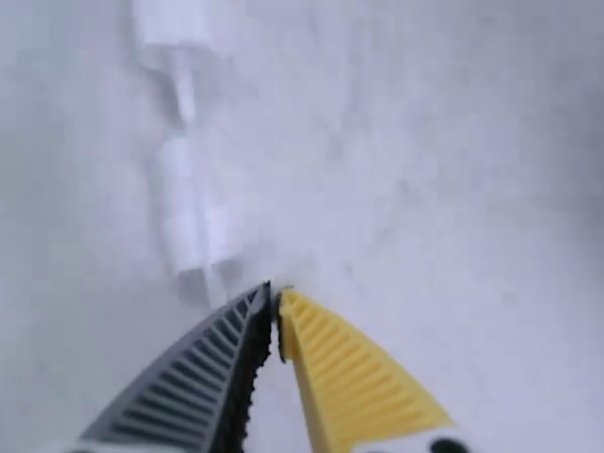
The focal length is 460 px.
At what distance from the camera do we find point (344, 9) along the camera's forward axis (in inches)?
5.52

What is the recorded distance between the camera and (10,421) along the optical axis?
183 millimetres

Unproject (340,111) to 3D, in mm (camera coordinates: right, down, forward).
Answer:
(12, -36, 145)

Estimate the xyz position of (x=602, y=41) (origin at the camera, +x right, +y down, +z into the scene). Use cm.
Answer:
(8.8, -5.4, 13.2)

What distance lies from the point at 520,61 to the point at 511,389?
10.5 cm

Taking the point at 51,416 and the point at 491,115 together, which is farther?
the point at 51,416

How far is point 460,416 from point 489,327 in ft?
0.107

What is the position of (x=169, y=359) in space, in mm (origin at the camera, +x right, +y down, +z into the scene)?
(-28, 28, 97)

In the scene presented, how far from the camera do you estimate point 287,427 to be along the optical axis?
16.2 cm

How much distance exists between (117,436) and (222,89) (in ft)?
0.352

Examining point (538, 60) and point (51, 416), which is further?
point (51, 416)

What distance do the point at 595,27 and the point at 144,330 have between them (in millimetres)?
175

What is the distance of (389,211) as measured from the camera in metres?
0.148

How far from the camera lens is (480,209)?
144 millimetres

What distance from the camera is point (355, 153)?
5.76 inches

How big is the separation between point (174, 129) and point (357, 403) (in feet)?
0.352

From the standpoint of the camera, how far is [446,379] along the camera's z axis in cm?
15.3

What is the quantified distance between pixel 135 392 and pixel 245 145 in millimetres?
87

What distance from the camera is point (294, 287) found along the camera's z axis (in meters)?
0.156

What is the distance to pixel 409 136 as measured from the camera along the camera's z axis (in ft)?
0.470
